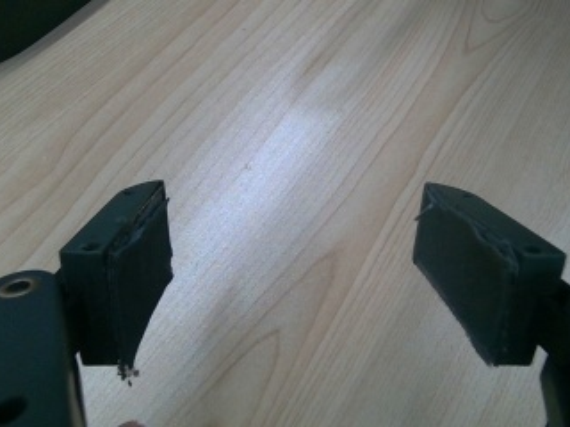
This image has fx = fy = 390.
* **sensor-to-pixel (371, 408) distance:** 0.144 m.
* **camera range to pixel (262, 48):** 0.204 m.
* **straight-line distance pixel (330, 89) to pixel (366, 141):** 0.034 m.
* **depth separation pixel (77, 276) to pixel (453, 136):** 0.120 m.
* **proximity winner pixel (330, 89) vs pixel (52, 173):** Pixel (52, 173).
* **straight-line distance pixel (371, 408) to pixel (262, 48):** 0.176 m.
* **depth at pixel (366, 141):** 0.187 m.
